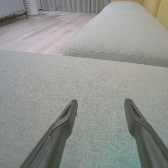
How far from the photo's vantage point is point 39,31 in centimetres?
194.0

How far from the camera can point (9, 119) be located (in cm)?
16.6

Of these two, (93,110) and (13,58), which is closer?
(93,110)

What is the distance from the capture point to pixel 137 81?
0.23m

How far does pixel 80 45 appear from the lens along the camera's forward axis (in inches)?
19.50

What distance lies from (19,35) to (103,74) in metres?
1.95

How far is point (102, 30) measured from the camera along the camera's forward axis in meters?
0.58

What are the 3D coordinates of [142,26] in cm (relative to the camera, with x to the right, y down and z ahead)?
(32.1, -31.4, 62.1)

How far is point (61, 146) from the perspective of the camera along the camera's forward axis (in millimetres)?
72

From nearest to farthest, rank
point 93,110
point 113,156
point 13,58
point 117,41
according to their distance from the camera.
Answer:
point 113,156, point 93,110, point 13,58, point 117,41

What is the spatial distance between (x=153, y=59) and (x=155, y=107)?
1.032ft

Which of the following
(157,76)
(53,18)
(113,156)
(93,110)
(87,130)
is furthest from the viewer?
(53,18)

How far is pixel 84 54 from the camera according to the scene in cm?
48.0

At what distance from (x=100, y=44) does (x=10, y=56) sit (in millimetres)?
312

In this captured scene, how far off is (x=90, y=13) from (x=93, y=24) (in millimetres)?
2862

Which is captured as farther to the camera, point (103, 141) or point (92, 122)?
point (92, 122)

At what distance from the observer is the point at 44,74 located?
25.3 centimetres

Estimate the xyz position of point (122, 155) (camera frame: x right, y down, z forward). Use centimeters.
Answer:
(4.2, 7.9, 11.9)

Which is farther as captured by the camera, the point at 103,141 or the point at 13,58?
the point at 13,58

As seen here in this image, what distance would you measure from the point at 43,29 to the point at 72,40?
5.539ft

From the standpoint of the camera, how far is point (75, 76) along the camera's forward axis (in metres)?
0.24

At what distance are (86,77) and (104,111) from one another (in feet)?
0.32

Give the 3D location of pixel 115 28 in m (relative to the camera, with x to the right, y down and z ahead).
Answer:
(0.159, -0.283, 0.594)
